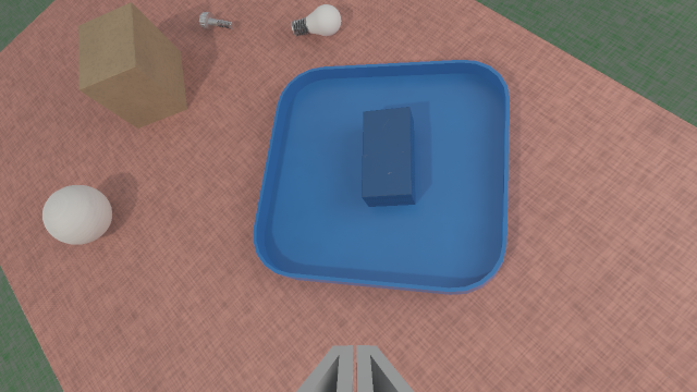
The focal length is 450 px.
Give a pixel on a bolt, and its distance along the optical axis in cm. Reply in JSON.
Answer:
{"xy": [211, 22], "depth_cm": 51.4}

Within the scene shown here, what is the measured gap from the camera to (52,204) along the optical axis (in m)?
0.426

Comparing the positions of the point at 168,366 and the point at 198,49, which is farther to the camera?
the point at 198,49

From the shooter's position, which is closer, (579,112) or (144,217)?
(579,112)

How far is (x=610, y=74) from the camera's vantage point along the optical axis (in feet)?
3.615

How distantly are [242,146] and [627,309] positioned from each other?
0.368 m

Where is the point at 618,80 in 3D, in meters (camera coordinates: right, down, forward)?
(0.660, -0.284, 1.093)

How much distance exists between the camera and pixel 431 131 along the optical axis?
0.409m

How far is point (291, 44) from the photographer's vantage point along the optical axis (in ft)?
1.604

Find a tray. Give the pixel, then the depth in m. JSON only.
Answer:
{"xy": [449, 179], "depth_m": 0.390}

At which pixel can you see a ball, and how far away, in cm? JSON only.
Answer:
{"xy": [76, 215], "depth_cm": 42.6}

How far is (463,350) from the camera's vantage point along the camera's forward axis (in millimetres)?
347

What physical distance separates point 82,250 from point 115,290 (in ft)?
0.220

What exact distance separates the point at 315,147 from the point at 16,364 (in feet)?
4.504

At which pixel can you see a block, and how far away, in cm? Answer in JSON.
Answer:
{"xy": [388, 158], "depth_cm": 37.9}

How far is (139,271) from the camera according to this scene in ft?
1.469

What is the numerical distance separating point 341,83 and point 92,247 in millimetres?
314

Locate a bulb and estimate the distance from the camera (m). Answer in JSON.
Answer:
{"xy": [318, 22], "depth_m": 0.455}

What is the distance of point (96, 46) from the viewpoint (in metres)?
0.446

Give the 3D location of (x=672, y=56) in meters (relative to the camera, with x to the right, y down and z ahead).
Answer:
(0.781, -0.337, 1.076)

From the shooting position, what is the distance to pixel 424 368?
1.148 ft

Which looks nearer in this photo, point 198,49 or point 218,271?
point 218,271

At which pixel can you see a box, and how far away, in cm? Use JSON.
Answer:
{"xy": [131, 66], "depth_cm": 42.3}
